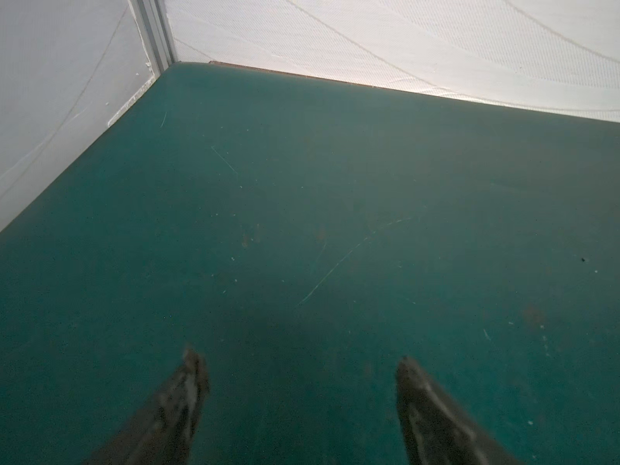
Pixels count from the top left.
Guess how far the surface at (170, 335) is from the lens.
around 163 millimeters

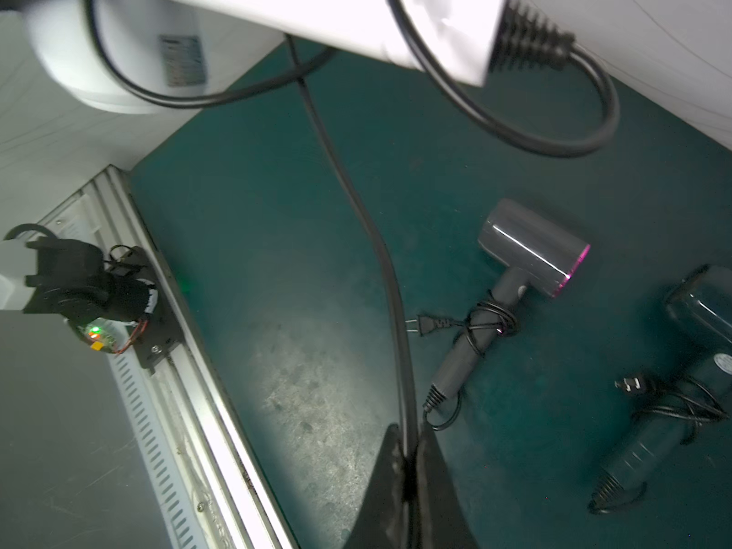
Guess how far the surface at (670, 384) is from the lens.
around 293 millimeters

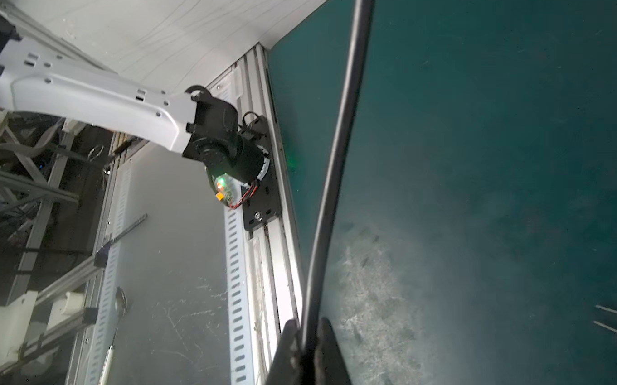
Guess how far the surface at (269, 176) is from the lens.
around 506 millimeters

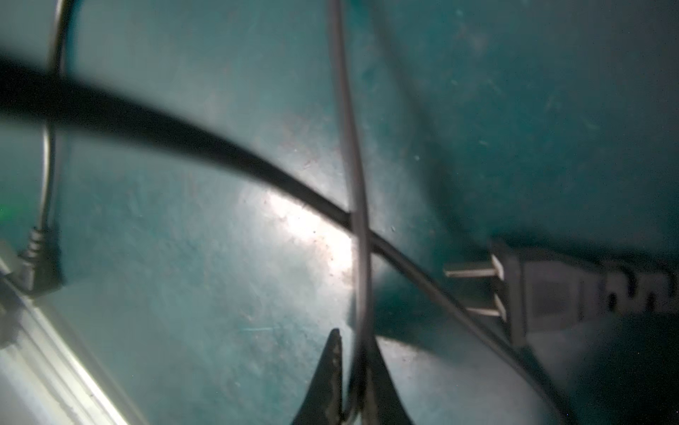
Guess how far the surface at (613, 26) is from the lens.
around 64 millimeters

